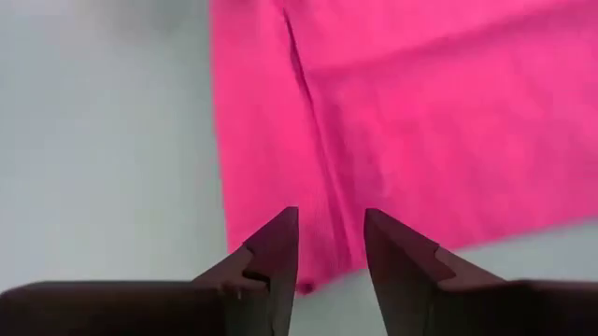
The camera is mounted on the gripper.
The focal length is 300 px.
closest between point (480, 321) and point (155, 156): point (480, 321)
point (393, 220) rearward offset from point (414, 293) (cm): 2
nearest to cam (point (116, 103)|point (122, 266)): point (122, 266)
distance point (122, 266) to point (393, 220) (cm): 17
